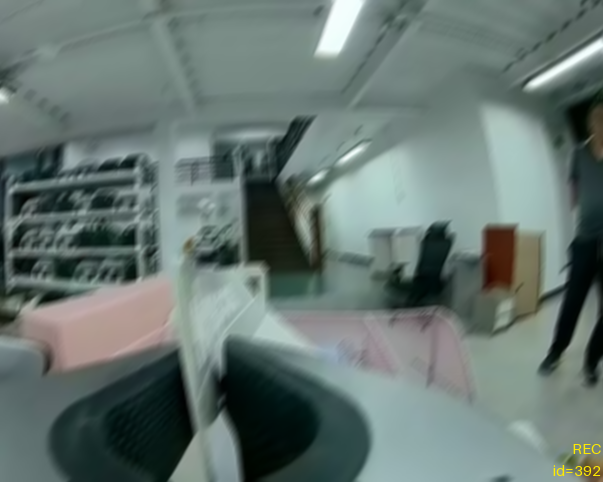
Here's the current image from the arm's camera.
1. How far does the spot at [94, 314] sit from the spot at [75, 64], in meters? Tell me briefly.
~2.84 m
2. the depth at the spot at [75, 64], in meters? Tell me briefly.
Roughly 1.40 m from the viewpoint.
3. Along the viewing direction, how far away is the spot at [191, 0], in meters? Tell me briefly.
Roughly 1.25 m from the viewpoint.
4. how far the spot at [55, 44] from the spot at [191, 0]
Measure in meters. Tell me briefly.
Roughly 1.15 m in a straight line.
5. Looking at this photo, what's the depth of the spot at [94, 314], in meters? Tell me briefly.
Roughly 0.17 m.
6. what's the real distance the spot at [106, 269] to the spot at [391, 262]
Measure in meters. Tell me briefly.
Straight line: 4.10 m.
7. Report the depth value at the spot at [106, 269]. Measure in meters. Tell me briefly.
2.28 m or so.
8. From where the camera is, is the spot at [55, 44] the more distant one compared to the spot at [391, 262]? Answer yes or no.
no
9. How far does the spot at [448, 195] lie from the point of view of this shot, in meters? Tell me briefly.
I'd say 3.27 m.
